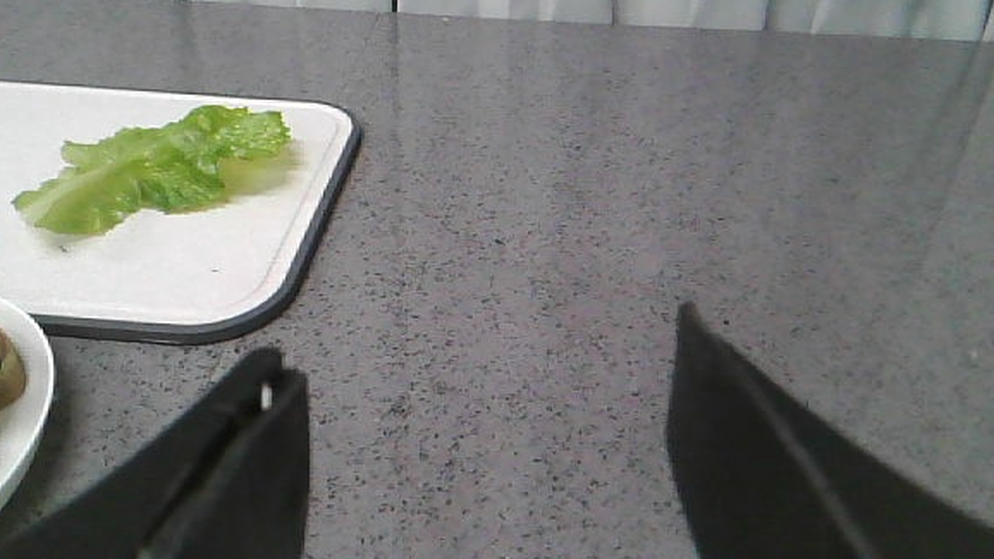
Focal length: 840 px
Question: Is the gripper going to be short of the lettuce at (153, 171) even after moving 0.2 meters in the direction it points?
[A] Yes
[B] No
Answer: A

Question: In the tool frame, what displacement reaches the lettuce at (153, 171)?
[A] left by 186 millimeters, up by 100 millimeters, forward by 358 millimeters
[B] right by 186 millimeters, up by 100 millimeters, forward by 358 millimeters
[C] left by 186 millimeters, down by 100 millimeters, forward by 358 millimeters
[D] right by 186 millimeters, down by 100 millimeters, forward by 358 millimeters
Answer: C

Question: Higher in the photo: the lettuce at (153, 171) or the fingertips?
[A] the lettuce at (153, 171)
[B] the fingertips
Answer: A

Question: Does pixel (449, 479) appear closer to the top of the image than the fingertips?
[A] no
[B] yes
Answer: A

